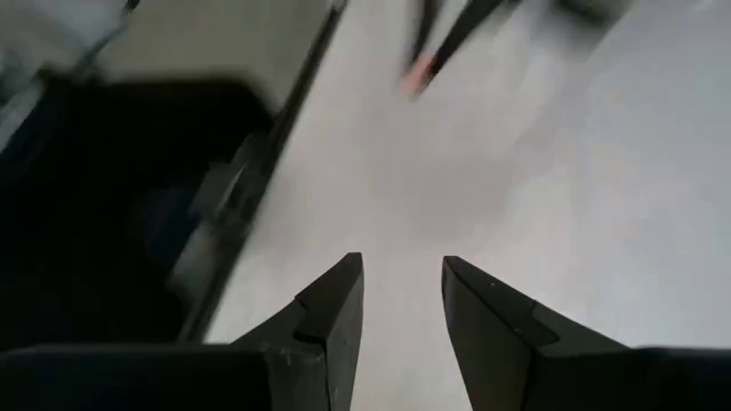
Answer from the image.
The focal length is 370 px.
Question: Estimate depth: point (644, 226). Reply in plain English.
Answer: Looking through the camera, point (644, 226) is about 27.3 centimetres away.

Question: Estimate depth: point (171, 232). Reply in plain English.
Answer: Looking through the camera, point (171, 232) is about 32.0 centimetres away.

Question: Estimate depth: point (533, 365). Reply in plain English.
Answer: Looking through the camera, point (533, 365) is about 5.8 centimetres away.

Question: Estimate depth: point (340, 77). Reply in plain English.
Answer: Looking through the camera, point (340, 77) is about 37.9 centimetres away.

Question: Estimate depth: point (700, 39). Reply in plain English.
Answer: Looking through the camera, point (700, 39) is about 36.2 centimetres away.

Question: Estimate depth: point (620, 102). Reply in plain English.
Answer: Looking through the camera, point (620, 102) is about 33.5 centimetres away.

